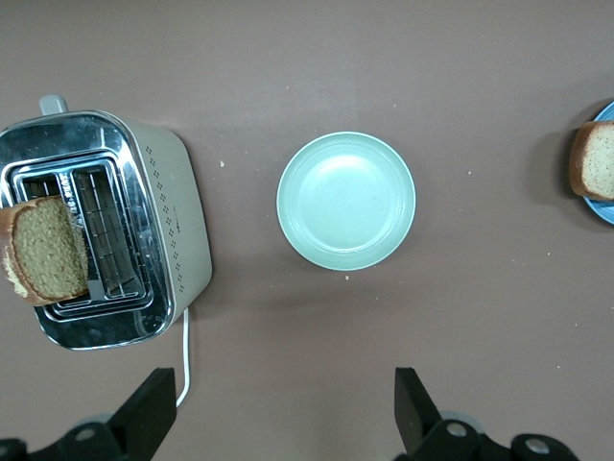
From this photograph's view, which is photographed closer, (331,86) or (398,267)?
(331,86)

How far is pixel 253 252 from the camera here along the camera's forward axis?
56.7cm

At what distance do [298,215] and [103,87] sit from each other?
33.4 cm

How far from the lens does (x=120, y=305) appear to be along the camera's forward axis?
392 mm

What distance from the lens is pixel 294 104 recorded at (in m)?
0.53

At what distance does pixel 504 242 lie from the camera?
1.845 feet

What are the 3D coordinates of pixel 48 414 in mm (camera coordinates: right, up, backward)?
(-436, -300, -615)

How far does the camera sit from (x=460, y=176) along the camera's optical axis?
21.49 inches

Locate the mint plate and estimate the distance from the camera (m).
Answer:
[346,201], 0.547 m

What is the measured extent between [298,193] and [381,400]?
14.28 inches

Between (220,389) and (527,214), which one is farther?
(220,389)

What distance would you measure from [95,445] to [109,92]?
55.2 cm

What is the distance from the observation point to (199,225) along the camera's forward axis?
0.52 metres

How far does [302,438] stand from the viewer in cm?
62.0

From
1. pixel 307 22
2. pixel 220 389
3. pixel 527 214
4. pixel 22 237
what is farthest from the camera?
pixel 220 389

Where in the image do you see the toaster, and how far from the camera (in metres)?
[183,221], 0.457 metres

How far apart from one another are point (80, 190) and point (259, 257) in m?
0.26

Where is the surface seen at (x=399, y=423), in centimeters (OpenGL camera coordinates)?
(3.4, -7.2, -14.1)

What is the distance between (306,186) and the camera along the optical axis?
1.778 ft
